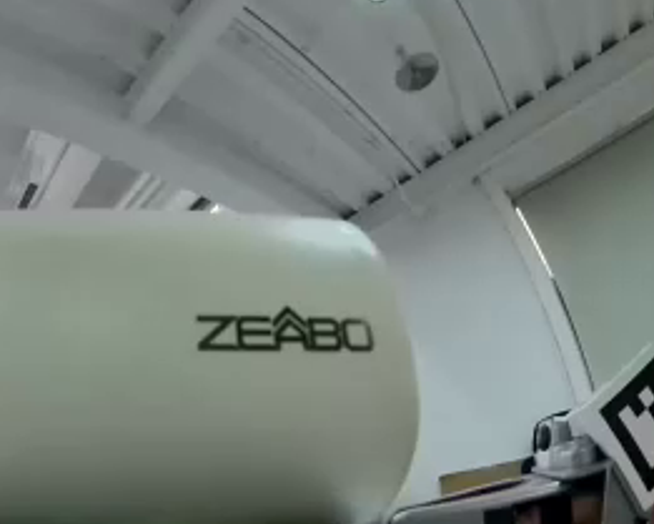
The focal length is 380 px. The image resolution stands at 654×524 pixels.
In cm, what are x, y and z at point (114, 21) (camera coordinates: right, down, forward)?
(-79.2, -108.5, 135.3)

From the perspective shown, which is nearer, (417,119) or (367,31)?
(367,31)

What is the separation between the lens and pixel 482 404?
2.452 metres

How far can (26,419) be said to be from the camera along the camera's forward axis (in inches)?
1.72

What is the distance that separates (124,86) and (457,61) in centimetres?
178.0

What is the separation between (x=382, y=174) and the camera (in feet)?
9.535

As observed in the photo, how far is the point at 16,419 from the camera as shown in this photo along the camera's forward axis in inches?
1.69

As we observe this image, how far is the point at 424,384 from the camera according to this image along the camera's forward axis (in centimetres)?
268.5

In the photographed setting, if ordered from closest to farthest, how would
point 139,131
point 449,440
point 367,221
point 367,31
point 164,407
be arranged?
point 164,407, point 139,131, point 367,31, point 449,440, point 367,221

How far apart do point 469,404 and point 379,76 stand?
2011 mm

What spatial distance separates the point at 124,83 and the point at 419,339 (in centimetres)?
243.8

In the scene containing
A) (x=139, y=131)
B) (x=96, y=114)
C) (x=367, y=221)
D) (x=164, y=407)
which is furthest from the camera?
(x=367, y=221)

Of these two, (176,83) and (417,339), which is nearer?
(176,83)

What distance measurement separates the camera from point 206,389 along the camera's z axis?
0.193ft

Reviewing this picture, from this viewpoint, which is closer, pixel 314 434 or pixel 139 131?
pixel 314 434

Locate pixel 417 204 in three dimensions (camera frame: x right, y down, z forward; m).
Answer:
(0.655, -0.415, 2.945)

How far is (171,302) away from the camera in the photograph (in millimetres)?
62

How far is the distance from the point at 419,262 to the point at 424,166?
26.97 inches

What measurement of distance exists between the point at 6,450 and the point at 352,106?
7.912 ft

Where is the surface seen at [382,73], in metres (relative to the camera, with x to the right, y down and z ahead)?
(0.341, -1.006, 2.123)

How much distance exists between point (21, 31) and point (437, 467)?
3.340 metres

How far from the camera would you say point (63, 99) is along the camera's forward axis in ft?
4.276

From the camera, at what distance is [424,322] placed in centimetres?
282.5
